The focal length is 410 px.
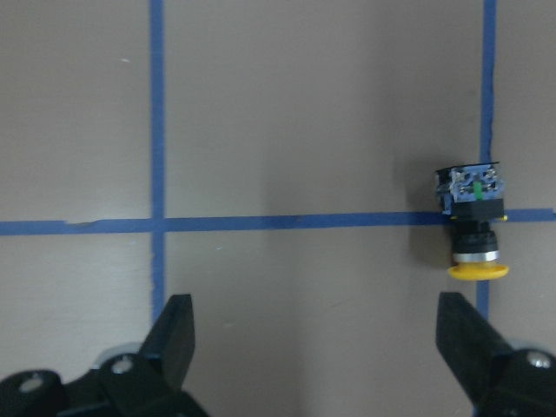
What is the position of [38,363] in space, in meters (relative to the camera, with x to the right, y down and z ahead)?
(-0.176, 0.112, 0.289)

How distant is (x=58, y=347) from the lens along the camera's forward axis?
0.290 metres

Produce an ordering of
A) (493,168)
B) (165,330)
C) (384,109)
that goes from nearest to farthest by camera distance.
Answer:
(165,330) < (493,168) < (384,109)

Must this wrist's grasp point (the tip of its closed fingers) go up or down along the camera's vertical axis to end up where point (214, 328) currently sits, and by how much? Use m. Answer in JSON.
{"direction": "down", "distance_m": 0.050}

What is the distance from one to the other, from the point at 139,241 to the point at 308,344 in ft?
0.474

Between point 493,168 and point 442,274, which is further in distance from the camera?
point 442,274

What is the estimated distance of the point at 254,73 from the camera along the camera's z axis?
11.37 inches

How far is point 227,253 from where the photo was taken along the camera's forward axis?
0.294m

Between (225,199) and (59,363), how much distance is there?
0.167 meters

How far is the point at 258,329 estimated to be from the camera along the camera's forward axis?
0.298m

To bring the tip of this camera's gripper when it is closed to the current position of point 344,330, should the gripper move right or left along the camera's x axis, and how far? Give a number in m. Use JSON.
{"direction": "right", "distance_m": 0.033}

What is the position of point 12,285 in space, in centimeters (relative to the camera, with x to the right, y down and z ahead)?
(-19.2, 5.5, 28.6)

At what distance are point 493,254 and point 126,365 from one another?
24.9 centimetres

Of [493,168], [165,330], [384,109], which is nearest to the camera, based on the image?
[165,330]

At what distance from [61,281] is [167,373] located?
21.5 centimetres

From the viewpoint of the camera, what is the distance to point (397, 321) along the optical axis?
30.4 cm

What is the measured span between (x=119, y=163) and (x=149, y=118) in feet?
0.126

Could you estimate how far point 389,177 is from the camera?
0.978 ft

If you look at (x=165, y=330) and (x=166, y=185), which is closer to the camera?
(x=165, y=330)

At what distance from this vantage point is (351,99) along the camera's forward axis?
0.964 ft

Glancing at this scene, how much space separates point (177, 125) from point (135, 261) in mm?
102

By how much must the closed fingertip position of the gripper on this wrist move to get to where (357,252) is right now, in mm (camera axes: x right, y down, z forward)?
(42, -5, 140)

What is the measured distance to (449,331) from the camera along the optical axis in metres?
0.133

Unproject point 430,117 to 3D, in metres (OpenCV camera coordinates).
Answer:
(0.106, -0.066, 0.298)

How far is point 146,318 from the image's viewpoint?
0.293m

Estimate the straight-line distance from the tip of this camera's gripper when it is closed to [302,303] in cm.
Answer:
14.3

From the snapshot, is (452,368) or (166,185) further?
(166,185)
